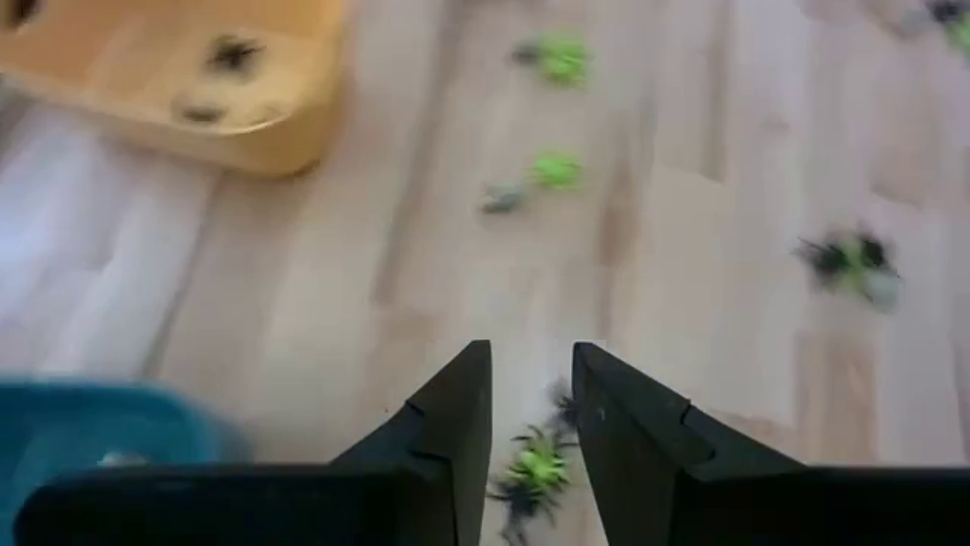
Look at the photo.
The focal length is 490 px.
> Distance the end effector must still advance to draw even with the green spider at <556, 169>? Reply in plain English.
Only counting the approach direction, the green spider at <556, 169> is forward of the fingertip plane by 181 mm.
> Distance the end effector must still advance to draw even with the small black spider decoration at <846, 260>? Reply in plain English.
Only counting the approach direction, the small black spider decoration at <846, 260> is forward of the fingertip plane by 159 mm.
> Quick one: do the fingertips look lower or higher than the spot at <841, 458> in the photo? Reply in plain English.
In the photo, the fingertips appear higher than the spot at <841, 458>.
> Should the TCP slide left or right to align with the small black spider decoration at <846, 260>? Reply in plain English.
The small black spider decoration at <846, 260> is positioned to the gripper's right.
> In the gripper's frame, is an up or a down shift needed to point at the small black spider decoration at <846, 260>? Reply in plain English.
To aim directly at the small black spider decoration at <846, 260>, the end effector must shift, in its own frame, down.
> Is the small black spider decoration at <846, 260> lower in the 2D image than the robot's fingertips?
No.
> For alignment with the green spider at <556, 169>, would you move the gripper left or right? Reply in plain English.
To center on the green spider at <556, 169>, the arm must translate right.
